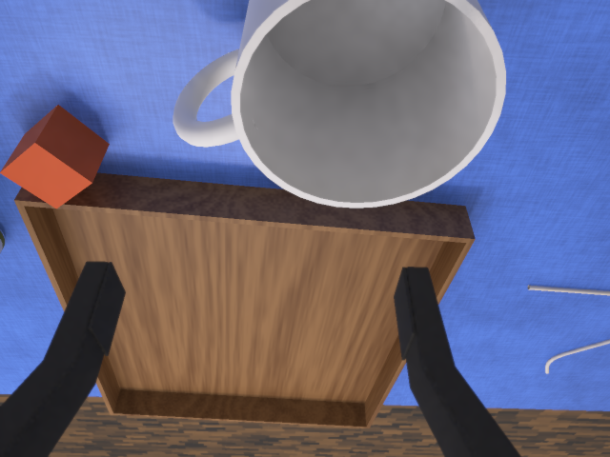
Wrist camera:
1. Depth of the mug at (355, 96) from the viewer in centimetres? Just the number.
25.0
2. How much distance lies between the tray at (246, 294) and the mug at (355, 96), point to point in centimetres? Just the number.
20.5
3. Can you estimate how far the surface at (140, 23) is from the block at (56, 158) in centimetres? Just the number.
8.2
